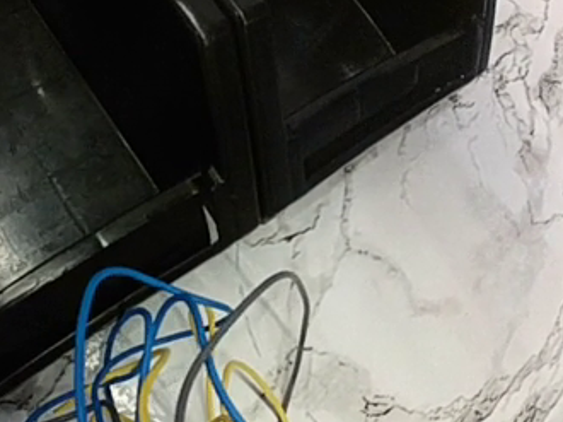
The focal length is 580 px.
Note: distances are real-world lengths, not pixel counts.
Pixel <352, 419> lies at a distance from pixel <98, 188> of about 11.7 centimeters.
Along the camera's viewing axis, pixel <352, 419> is 19.3 centimeters out.
The estimated depth of pixel <220, 286> from the camera is 18.7 centimeters.
Along the camera's viewing axis, pixel <98, 188> is 17.7 centimeters out.
In this photo, of pixel <94, 127> and pixel <268, 65>, the one closer to the camera is pixel <268, 65>.
Pixel <186, 221> is more remote from the camera than pixel <154, 11> by 2.1 centimeters.
